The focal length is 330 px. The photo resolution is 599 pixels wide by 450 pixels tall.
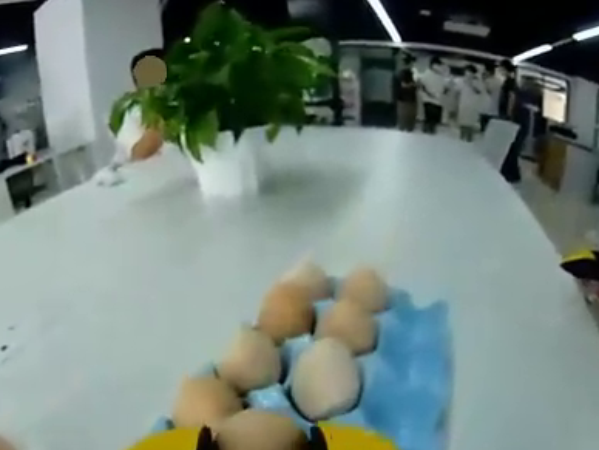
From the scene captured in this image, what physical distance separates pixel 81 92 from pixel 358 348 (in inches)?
129.86

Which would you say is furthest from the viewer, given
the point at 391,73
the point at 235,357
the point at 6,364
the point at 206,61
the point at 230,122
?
the point at 391,73

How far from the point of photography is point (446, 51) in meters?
5.02

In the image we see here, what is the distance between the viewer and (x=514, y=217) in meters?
0.53

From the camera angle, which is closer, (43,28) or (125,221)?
(125,221)

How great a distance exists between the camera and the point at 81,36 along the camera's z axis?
7.081 feet

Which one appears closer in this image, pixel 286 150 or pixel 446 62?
pixel 286 150

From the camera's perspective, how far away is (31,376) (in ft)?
0.64

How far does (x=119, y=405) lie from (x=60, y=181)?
3.55m

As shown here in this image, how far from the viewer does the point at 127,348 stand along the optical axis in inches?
9.46

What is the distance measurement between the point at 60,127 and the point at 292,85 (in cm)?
331.2

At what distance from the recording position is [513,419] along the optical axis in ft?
0.56

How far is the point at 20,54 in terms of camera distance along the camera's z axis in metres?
3.22

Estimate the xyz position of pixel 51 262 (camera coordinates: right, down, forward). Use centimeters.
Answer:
(-37.4, 4.4, 39.2)

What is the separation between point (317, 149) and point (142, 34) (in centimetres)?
297.5

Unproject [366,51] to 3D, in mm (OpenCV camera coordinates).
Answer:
(1407, -3437, 5766)

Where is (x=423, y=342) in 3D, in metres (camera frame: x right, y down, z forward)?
(0.093, 0.081, 0.216)

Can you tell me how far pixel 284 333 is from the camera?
0.21 metres

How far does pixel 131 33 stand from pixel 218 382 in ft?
11.86

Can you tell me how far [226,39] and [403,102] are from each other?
20.162ft

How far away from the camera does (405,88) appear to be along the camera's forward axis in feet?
18.75

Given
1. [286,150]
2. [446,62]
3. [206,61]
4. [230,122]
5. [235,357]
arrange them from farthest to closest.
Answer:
[446,62] → [286,150] → [230,122] → [206,61] → [235,357]

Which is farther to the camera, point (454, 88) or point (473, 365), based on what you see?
point (454, 88)
